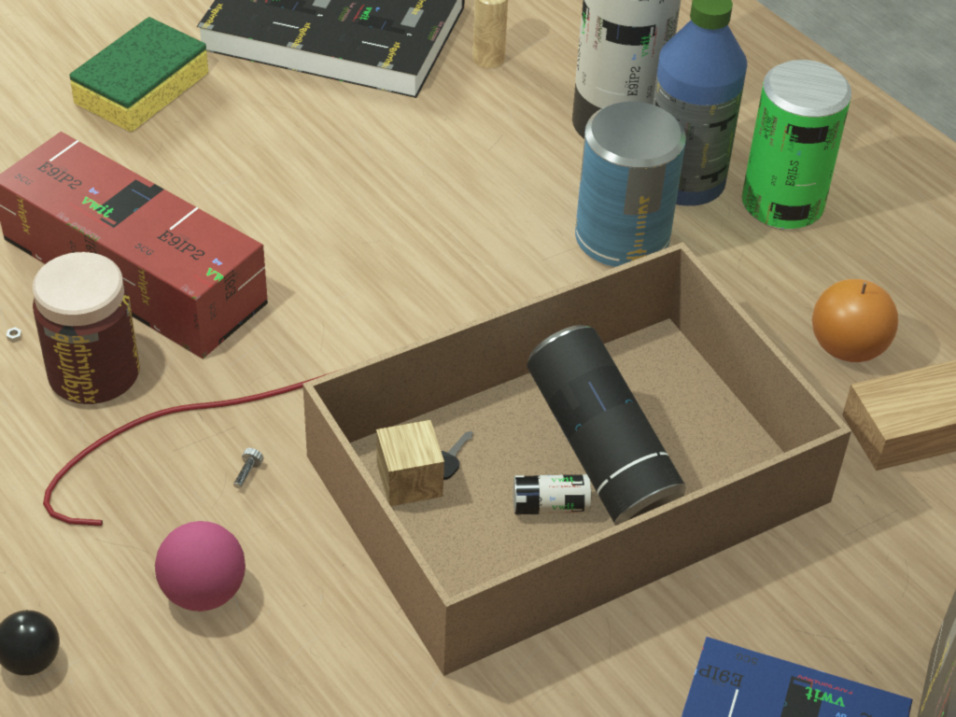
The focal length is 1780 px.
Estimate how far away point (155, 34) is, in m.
1.493
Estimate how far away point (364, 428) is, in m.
1.231
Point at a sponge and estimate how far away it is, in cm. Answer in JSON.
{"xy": [139, 74], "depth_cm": 145.6}
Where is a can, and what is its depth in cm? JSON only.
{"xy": [604, 424], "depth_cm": 116.5}
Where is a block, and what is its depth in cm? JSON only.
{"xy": [410, 463], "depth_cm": 117.2}
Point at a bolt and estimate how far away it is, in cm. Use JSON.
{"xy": [249, 461], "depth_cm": 121.1}
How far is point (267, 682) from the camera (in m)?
1.105
